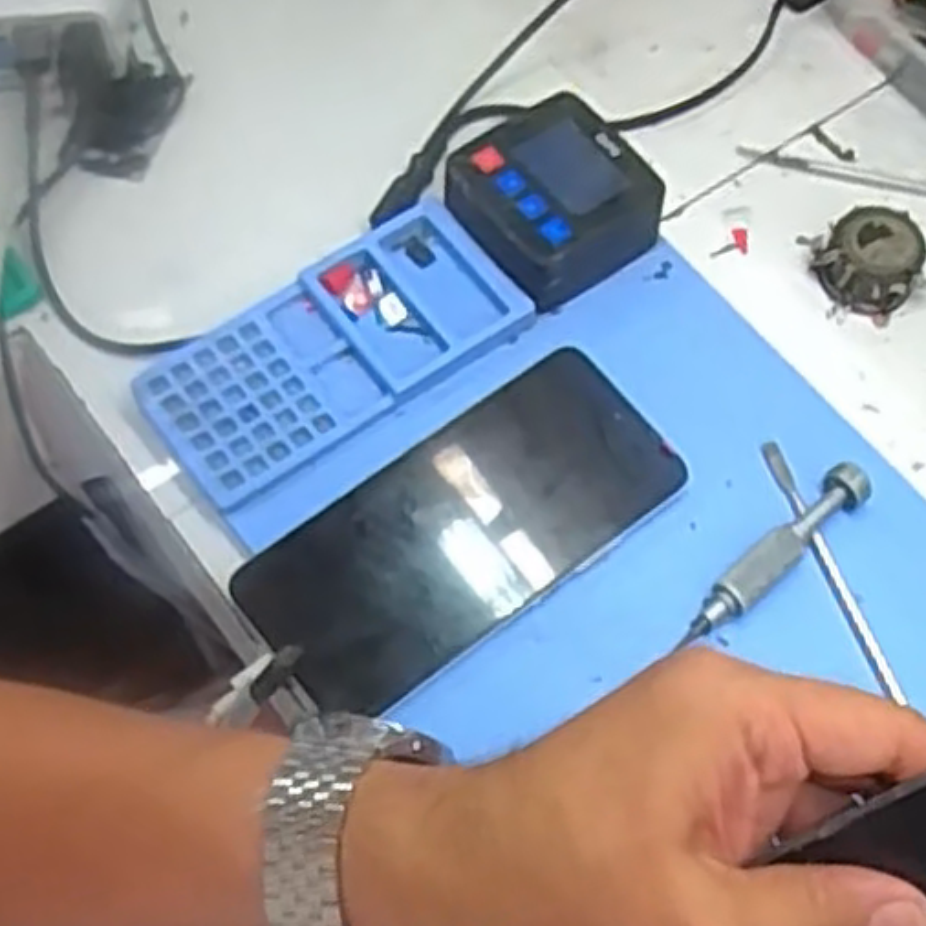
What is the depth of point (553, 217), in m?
0.481
